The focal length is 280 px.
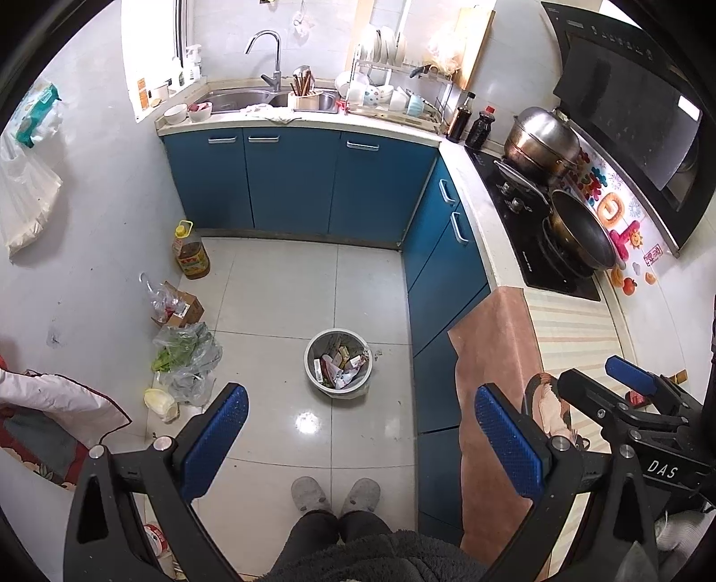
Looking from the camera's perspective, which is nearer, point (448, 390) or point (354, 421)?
point (448, 390)

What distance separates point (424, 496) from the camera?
845mm

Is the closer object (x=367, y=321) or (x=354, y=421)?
(x=354, y=421)

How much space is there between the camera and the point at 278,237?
4.875ft

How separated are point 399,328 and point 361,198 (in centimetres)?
66.6

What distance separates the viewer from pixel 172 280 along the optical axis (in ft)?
3.912

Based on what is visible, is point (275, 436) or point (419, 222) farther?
point (419, 222)

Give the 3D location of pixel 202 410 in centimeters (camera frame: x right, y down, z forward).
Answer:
(-69.4, 45.7, 99.5)

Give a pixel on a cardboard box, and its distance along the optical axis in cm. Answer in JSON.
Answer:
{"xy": [181, 309], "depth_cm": 105.4}

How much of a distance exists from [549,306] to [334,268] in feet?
3.624

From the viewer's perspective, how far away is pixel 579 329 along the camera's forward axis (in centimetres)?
58.0

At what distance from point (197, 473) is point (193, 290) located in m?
1.470

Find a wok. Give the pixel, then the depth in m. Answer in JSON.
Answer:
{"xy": [582, 237], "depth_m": 0.664}

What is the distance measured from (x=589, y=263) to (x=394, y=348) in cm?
94.1

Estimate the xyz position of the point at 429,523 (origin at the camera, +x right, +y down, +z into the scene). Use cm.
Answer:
(25.2, 79.5, 74.8)

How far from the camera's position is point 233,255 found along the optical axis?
1413 mm

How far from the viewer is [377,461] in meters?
1.036

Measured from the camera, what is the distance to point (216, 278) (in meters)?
1.328

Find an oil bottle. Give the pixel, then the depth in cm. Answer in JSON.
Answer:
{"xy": [191, 251], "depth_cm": 116.3}

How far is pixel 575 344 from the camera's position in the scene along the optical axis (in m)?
0.552

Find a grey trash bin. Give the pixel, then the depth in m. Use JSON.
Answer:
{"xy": [339, 370], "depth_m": 1.026}
